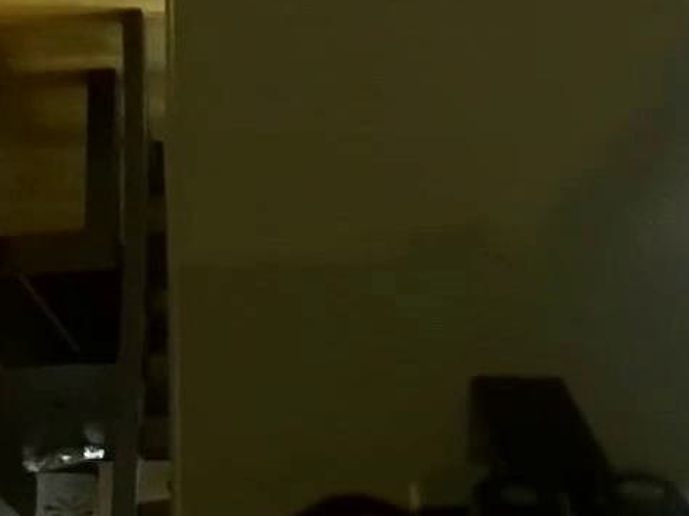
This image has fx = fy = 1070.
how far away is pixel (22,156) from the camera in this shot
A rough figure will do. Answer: 2.25 metres
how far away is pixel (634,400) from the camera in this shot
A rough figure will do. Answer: 0.17 metres
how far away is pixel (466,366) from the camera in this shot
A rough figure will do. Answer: 0.17 metres
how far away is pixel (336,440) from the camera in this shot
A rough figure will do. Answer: 0.16 metres
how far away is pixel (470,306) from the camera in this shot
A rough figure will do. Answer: 0.17 metres
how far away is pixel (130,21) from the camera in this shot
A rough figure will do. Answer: 1.83 metres
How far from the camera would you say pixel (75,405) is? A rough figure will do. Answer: 2.10 metres
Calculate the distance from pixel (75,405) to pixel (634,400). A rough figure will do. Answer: 2.04 metres
